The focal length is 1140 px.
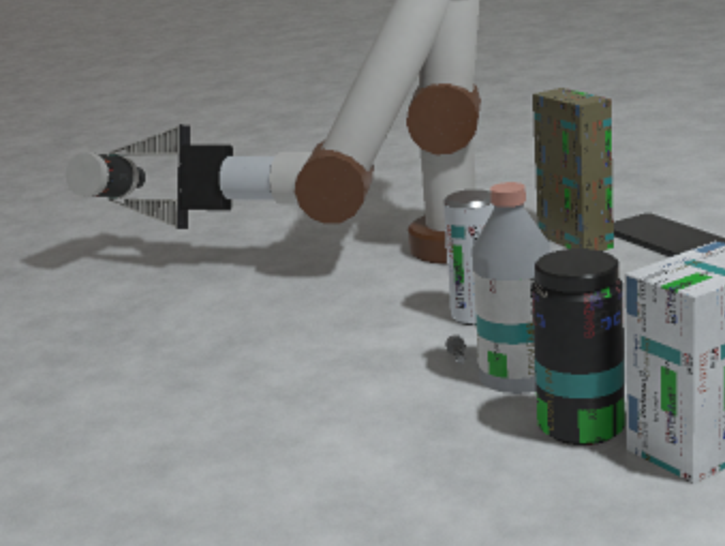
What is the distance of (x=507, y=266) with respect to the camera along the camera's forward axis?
3.334ft

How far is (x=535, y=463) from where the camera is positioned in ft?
3.10

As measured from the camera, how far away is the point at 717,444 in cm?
90.5

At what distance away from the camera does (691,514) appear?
865mm

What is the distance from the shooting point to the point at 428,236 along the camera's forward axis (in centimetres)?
137.6

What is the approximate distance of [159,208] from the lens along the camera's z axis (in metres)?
1.42

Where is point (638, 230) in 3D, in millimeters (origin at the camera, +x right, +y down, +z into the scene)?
(324, -51, 1408)

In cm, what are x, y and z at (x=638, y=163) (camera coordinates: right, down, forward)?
(38.8, -15.6, 168.7)

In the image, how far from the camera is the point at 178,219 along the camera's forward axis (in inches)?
55.23

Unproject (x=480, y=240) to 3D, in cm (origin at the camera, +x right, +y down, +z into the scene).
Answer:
(10.3, -2.9, 103.6)

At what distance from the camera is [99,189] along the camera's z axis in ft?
4.55

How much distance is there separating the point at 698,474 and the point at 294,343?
1.470 ft

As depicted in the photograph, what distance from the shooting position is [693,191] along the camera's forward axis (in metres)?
1.55
